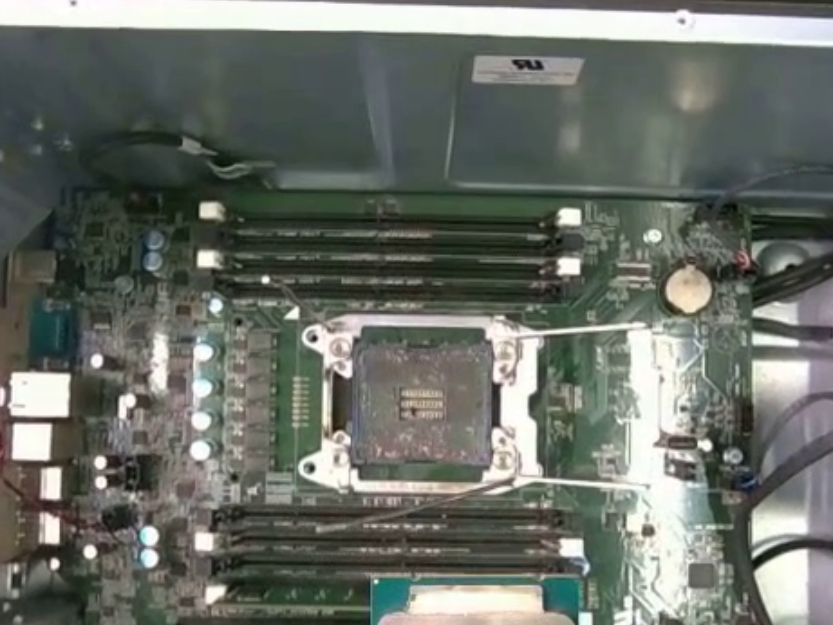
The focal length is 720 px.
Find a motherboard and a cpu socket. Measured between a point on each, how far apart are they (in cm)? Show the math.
Motherboard: pixel (333, 394), depth: about 30.4 cm
Cpu socket: pixel (425, 414), depth: about 30.4 cm
Offset in the image plane: about 4.0 cm
Depth offset = 30.4 - 30.4 = 0.0 cm
Distance = sqrt(offset in the image plane^2 + depth offset^2) = sqrt(4.0^2 + 0.0^2) = 4.0 cm
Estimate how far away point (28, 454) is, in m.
0.276
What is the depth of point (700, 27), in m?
0.162
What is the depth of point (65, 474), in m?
0.291
